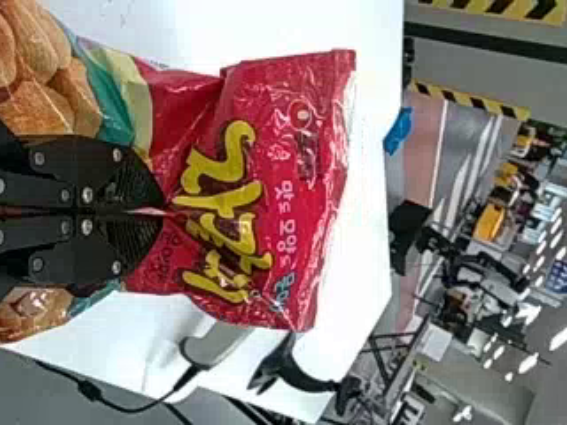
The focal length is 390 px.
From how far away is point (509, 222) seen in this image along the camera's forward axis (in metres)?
10.013

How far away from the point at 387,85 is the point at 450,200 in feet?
20.655

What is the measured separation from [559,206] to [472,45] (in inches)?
432.14

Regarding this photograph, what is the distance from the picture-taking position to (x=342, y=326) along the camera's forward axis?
1188mm

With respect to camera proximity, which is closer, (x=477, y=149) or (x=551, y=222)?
(x=477, y=149)

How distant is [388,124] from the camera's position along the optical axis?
686mm

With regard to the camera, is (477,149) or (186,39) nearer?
(186,39)

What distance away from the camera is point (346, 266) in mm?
983

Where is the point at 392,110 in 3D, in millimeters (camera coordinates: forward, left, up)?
(668, -190, 178)

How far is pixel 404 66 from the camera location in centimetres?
245.0

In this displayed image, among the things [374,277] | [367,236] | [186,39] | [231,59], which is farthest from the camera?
[374,277]

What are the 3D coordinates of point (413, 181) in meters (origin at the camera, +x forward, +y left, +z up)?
(3.856, -1.307, 0.312)

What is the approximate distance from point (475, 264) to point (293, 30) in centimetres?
341.5

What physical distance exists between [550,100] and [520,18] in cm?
52.3

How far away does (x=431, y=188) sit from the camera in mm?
4534

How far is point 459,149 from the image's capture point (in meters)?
5.113

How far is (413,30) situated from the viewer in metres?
1.490

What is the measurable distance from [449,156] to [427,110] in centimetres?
171.5

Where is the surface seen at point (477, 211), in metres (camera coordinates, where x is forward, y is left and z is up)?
(9.555, -4.843, 0.022)

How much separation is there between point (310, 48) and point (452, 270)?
3.569 m

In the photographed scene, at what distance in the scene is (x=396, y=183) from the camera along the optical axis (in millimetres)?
3401

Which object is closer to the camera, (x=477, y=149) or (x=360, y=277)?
(x=360, y=277)

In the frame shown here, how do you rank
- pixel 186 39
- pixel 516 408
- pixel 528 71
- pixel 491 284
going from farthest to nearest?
pixel 516 408 → pixel 491 284 → pixel 528 71 → pixel 186 39
